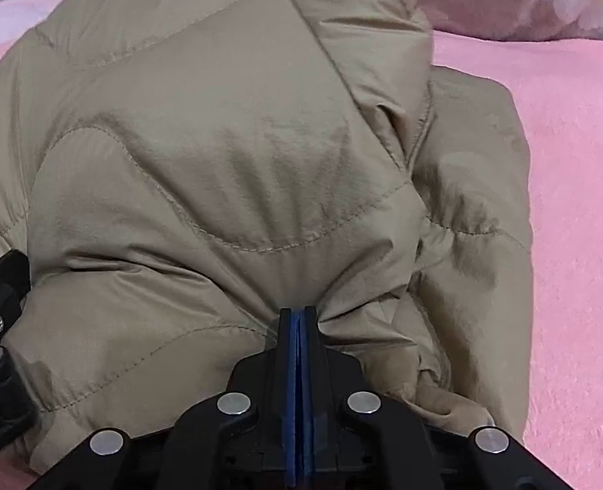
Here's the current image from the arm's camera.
Prompt: Depth estimate for the point at [328, 26], please. Reply in plain English.
Response: The distance from the camera to the point at [328, 26] is 4.7 inches.

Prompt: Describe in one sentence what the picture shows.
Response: A gripper with black fingers is pinching a puffy olive-brown quilted item with curved stitching, spread over pink fabric.

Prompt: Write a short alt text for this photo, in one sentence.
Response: A black gripper holds a fold of a quilted, khaki-brown padded garment lying on a pink surface.

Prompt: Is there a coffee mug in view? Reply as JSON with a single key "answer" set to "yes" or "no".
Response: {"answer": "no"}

Prompt: Is the separation between the jacket seen at [232, 149] and the camera under 7 inches? Write 1 for yes and 0 for no.
Response: 1

